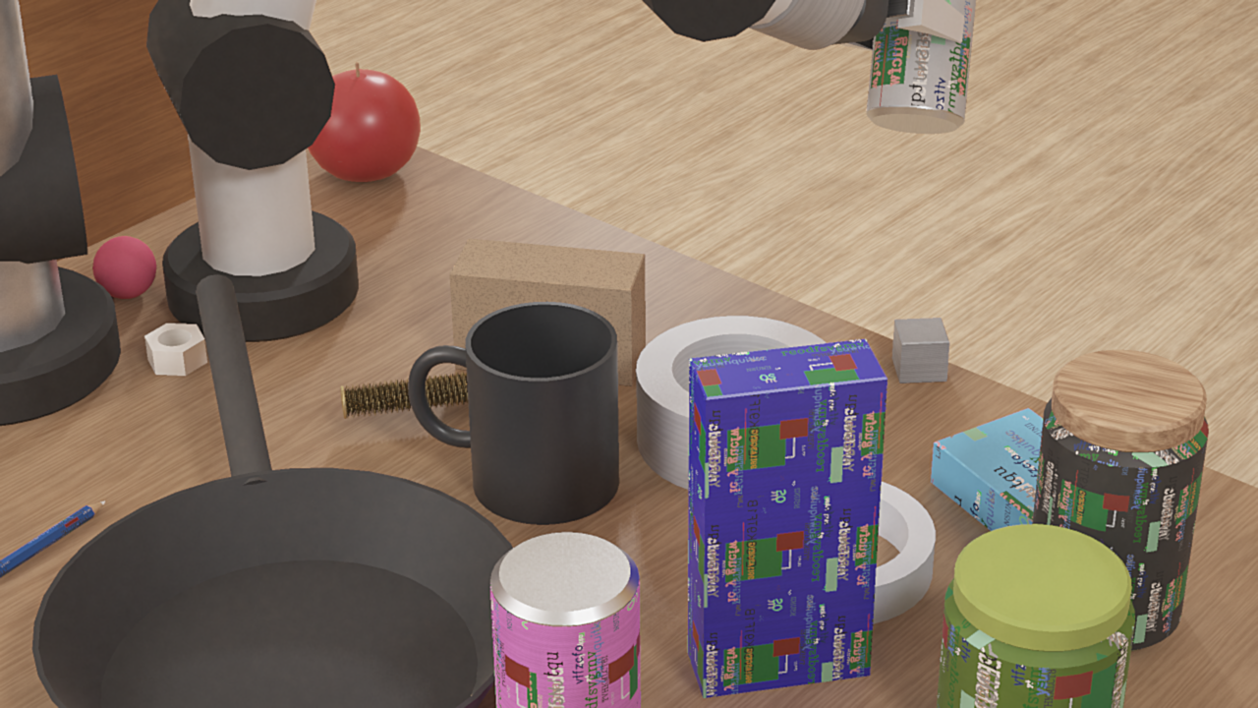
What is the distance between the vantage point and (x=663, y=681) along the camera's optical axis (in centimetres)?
113.9

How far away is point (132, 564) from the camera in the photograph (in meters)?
1.18

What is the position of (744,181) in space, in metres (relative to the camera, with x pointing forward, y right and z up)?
(3.173, 0.160, 0.238)

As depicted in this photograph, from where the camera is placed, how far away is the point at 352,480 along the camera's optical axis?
1.22 metres

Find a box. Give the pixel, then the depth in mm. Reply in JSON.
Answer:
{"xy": [783, 515], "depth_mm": 1078}

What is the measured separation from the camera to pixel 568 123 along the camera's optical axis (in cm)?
333.3

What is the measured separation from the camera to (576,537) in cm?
103.7

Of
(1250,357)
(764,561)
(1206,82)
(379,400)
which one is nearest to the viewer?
(764,561)

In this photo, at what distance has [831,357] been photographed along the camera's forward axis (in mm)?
1063

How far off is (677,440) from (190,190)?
706 mm

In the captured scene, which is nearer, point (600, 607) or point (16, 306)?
point (600, 607)

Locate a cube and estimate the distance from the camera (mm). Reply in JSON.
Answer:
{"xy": [920, 350], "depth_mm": 1358}

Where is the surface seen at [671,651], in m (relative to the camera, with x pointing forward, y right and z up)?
(1.159, 0.022, -0.150)

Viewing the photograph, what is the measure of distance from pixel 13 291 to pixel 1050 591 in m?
0.64

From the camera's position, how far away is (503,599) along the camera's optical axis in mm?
1003

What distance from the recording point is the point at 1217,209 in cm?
309.0

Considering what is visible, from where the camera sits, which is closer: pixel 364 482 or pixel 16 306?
pixel 364 482

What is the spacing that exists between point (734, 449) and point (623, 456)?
260mm

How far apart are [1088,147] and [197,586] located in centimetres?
226.6
